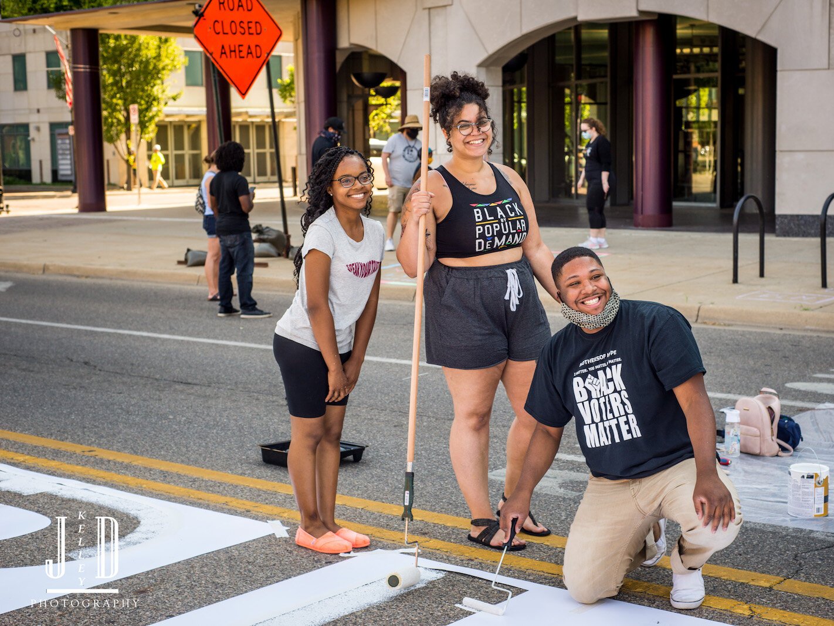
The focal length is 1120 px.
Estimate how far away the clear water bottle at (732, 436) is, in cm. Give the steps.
Edges: (731, 408), (732, 457)
Real span ≈ 26.9 cm
Span in pixels = √((732 − 731)² + (457 − 408)²) = 49 px
Depth = focal length × real span ÷ span in pixels = 1120 × 26.9 ÷ 49 = 614.9 cm
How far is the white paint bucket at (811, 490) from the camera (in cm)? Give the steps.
Edges: (808, 463), (808, 517)
Real span ≈ 25.1 cm
Span in pixels = 517 − 463 = 54 px
Depth = focal length × real span ÷ span in pixels = 1120 × 25.1 ÷ 54 = 520.6 cm
